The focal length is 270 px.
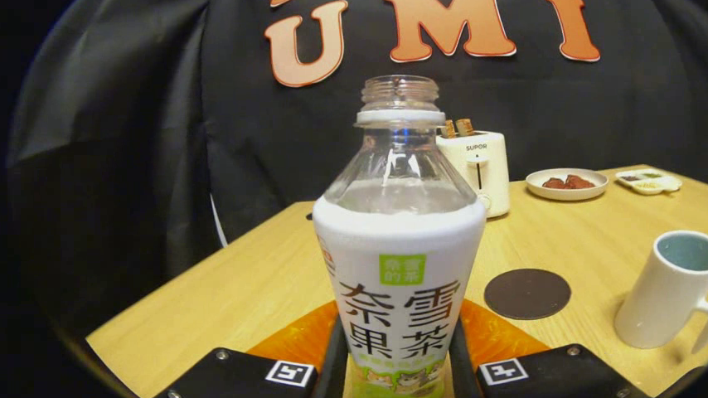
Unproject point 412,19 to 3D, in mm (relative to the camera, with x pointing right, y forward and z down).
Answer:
(133, 566, -552)

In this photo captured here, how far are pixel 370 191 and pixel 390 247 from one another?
2.0 cm

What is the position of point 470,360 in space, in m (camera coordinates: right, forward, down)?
(0.039, 0.077, 0.070)

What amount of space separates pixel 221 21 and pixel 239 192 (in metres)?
0.768

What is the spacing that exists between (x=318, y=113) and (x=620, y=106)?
92.9cm

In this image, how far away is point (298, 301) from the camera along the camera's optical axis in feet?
0.958

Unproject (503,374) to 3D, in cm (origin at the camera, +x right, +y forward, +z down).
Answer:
(4.4, 5.9, 6.6)

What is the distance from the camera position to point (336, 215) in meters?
0.080

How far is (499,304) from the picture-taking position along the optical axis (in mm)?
213

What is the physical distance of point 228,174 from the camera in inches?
34.14

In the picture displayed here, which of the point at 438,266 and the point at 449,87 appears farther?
the point at 449,87

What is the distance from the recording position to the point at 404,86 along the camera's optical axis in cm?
8.2

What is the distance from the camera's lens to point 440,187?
79 millimetres

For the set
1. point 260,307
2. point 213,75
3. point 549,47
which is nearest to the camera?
point 260,307

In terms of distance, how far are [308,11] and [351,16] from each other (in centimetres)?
16.3

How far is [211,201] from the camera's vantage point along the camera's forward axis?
2.928ft

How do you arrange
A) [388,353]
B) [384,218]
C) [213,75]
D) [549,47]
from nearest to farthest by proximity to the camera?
[384,218] → [388,353] → [549,47] → [213,75]

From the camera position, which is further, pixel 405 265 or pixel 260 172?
pixel 260 172

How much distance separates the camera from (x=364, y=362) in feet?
0.345

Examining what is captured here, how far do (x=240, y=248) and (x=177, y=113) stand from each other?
2.110 ft

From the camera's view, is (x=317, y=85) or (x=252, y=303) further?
(x=317, y=85)

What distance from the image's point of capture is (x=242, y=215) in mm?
897
